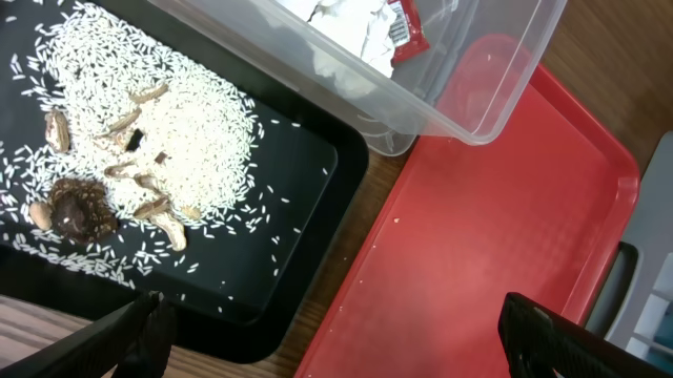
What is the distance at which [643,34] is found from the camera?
409mm

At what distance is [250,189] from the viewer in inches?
10.48

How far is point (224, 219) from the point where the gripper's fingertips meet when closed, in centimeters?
18.7

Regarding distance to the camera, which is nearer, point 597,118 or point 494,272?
point 494,272

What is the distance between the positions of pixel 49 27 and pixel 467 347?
439mm

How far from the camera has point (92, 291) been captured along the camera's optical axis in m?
0.231

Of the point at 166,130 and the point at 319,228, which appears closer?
the point at 166,130

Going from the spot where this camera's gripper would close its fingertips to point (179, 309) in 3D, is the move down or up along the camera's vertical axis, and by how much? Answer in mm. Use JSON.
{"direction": "down", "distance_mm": 56}

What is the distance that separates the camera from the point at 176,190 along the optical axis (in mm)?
245

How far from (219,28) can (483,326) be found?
0.371 meters

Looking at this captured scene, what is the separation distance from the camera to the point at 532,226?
1.218 feet

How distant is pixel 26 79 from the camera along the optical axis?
213 mm

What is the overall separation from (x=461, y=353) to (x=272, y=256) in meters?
0.228

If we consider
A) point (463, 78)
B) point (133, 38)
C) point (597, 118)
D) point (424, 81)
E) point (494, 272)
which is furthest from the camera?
point (597, 118)

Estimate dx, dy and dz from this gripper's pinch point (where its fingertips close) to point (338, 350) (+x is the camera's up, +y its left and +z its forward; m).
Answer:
(-0.110, -0.001, 0.210)

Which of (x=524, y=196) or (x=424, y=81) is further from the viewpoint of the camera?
(x=524, y=196)

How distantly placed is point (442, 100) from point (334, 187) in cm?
12.2

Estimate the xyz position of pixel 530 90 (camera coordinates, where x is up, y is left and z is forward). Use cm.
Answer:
(10.4, -20.1, 35.4)

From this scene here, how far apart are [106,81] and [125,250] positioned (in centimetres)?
11.7

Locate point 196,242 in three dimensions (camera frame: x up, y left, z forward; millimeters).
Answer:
(-39, 107, 256)

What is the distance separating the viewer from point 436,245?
0.331 metres

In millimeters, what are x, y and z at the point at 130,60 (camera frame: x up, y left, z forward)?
(88, 141, 230)

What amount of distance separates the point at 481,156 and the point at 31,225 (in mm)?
367

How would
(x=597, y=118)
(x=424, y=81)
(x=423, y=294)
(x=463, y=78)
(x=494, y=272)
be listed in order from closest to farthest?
(x=463, y=78) < (x=424, y=81) < (x=423, y=294) < (x=494, y=272) < (x=597, y=118)

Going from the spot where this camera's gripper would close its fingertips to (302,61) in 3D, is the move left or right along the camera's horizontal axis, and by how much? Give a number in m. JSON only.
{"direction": "left", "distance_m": 0.023}

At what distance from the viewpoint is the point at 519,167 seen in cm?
35.8

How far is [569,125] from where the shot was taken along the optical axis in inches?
14.85
